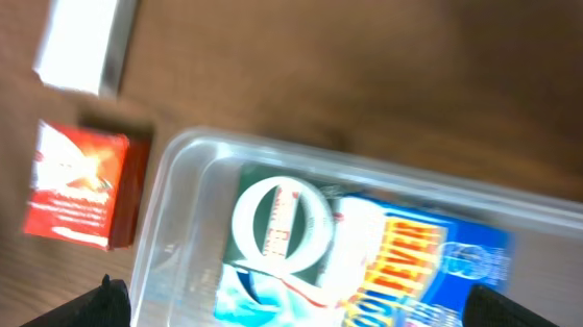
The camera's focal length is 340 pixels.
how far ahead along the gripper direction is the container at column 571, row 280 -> Close to 11.2cm.
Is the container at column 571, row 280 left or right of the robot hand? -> It's right for the container at column 571, row 280.
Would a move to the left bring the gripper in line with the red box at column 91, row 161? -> yes
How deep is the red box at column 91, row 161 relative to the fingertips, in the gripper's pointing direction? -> Approximately 15.9cm.
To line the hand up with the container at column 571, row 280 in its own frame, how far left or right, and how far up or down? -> Go 18.9cm right and 8.4cm down.
